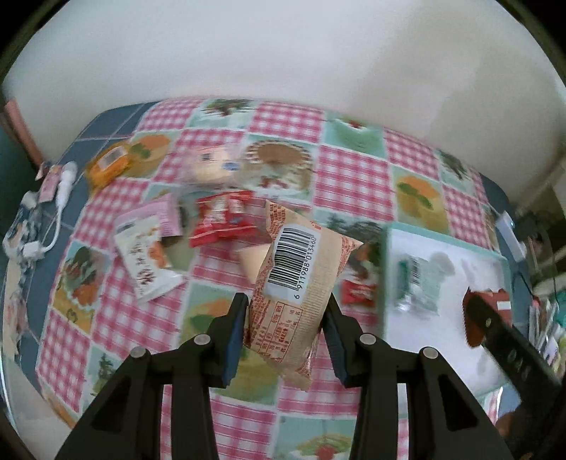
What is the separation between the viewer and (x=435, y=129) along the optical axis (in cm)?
33.4

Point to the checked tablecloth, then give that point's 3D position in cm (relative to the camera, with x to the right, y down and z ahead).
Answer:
(349, 180), at (9.8, -9.0, 29.6)

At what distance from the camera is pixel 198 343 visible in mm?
73

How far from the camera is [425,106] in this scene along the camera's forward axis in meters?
0.300

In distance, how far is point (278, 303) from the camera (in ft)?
0.293

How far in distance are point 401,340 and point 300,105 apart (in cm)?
44.0

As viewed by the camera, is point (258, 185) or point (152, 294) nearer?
point (152, 294)

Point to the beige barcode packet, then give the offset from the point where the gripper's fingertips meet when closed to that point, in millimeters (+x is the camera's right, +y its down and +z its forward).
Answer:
(296,290), offset (7, -14, -38)

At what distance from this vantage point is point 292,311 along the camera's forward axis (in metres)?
0.089

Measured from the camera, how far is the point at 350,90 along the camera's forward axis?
0.329 metres

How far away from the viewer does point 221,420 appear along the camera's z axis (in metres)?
0.159

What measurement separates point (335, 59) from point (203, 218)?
0.360 metres

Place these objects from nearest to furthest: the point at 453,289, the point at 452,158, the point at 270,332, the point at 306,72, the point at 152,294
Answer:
the point at 270,332, the point at 152,294, the point at 453,289, the point at 306,72, the point at 452,158

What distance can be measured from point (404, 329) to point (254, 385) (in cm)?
17.7

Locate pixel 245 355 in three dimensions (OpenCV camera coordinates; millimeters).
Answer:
(-36, 112, 194)

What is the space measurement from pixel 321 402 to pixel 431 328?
0.160m

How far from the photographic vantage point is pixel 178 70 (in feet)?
1.078

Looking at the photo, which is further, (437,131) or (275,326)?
(437,131)

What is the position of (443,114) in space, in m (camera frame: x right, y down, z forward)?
(0.335, -0.265, 0.296)
